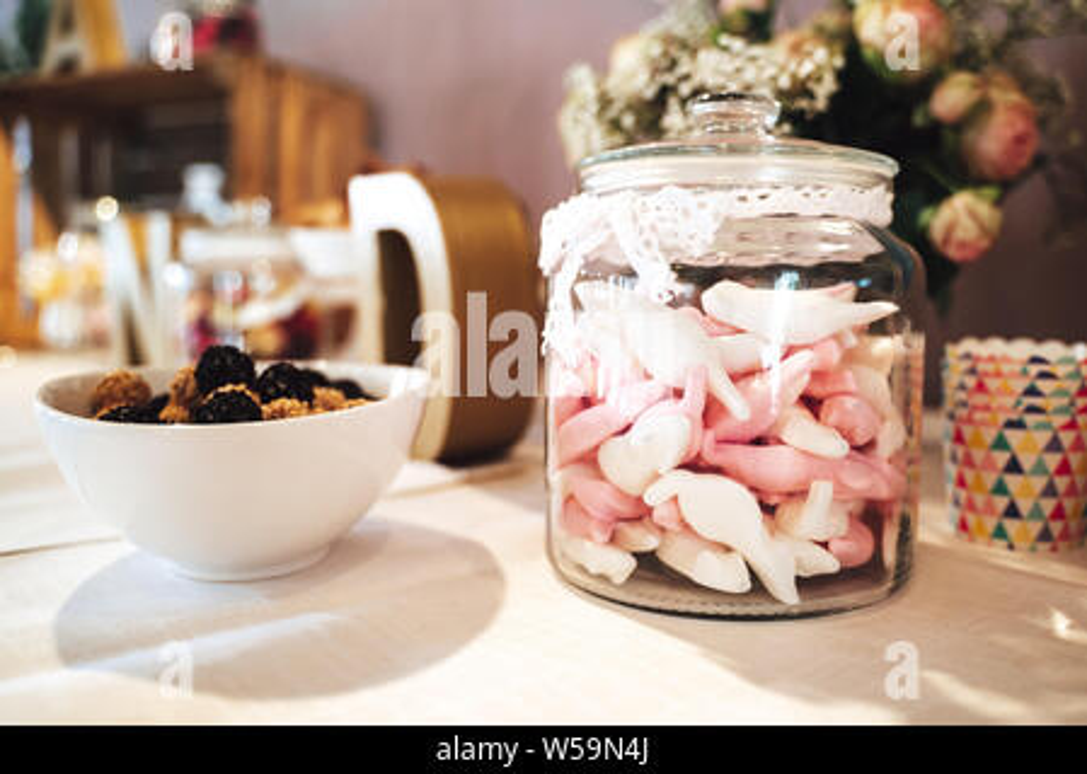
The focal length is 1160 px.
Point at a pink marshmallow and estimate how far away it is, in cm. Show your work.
Pixel: (804, 470)
Opposite edges: (703, 455), (904, 484)
Size in pixels = √((904 - 703)² + (484 - 455)²) = 203 px
True size ≈ 7.5 cm
Depth = focal length × true size / size in pixels = 1160 × 7.5 / 203 = 42.9 cm
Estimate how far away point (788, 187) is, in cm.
44.8
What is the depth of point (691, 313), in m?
0.44
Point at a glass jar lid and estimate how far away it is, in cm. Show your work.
Pixel: (734, 156)
Opposite edges: (579, 165), (894, 160)
Size in pixels = √((894 - 579)² + (165 - 160)²) = 315 px
True size ≈ 12.1 cm
Depth = focal length × true size / size in pixels = 1160 × 12.1 / 315 = 44.6 cm
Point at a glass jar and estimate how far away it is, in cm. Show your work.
Pixel: (734, 376)
Opposite edges: (725, 95), (739, 613)
Size in pixels = √((739 - 725)² + (613 - 95)²) = 518 px
True size ≈ 19.8 cm
Depth = focal length × true size / size in pixels = 1160 × 19.8 / 518 = 44.3 cm
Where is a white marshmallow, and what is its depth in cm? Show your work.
Pixel: (790, 310)
Opposite edges: (703, 305), (896, 310)
Size in pixels = √((896 - 703)² + (310 - 305)²) = 193 px
True size ≈ 7.3 cm
Depth = focal length × true size / size in pixels = 1160 × 7.3 / 193 = 43.9 cm
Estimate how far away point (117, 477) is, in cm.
42.4
